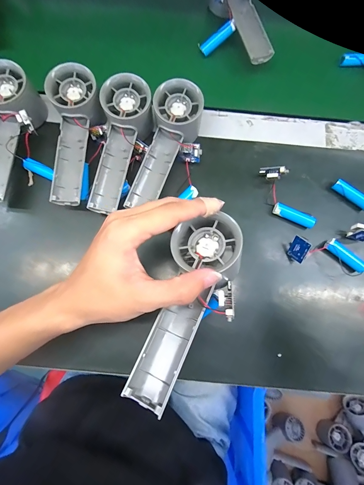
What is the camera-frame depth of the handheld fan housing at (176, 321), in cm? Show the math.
Edge pixels: (223, 211), (157, 417)
Real size parallel to the image plane ≈ 17.4 cm
Size in the image = √((223 − 157)² + (417 − 211)²) = 216 px
Focal length ≈ 260 px
Depth = focal length × real size / size in the image = 260 × 17.4 / 216 = 20.9 cm
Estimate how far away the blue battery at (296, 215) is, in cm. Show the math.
Edge pixels: (273, 206), (315, 224)
Real size parallel to the image plane ≈ 5.7 cm
Size in the image = √((315 − 273)² + (224 − 206)²) = 46 px
Depth = focal length × real size / size in the image = 260 × 5.7 / 46 = 32.2 cm
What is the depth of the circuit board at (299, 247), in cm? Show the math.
Edge pixels: (303, 238), (292, 260)
Real size parallel to the image plane ≈ 3.0 cm
Size in the image = √((303 − 292)² + (260 − 238)²) = 25 px
Depth = focal length × real size / size in the image = 260 × 3.0 / 25 = 31.2 cm
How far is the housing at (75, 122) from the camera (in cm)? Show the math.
Edge pixels: (71, 62), (78, 205)
Real size parallel to the image plane ≈ 17.3 cm
Size in the image = √((78 − 71)² + (205 − 62)²) = 143 px
Depth = focal length × real size / size in the image = 260 × 17.3 / 143 = 31.5 cm
